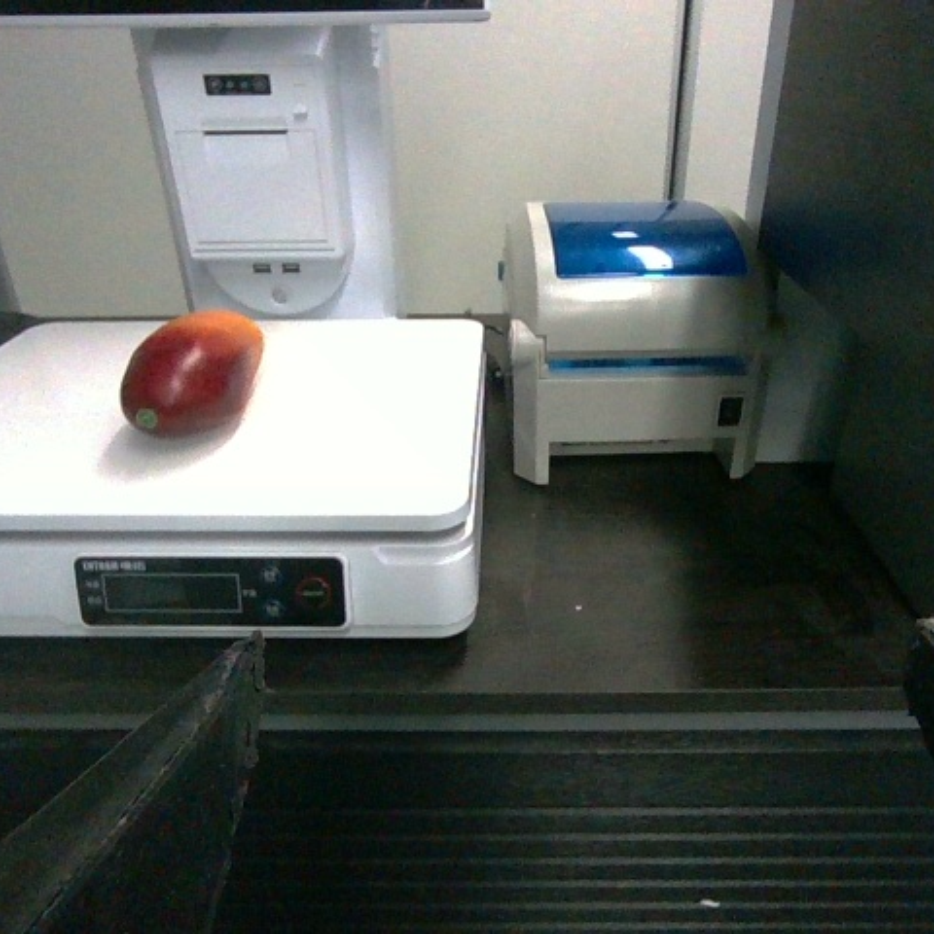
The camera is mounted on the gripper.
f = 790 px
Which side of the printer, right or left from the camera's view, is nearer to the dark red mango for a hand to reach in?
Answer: left
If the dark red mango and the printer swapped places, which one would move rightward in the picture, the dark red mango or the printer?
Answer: the dark red mango
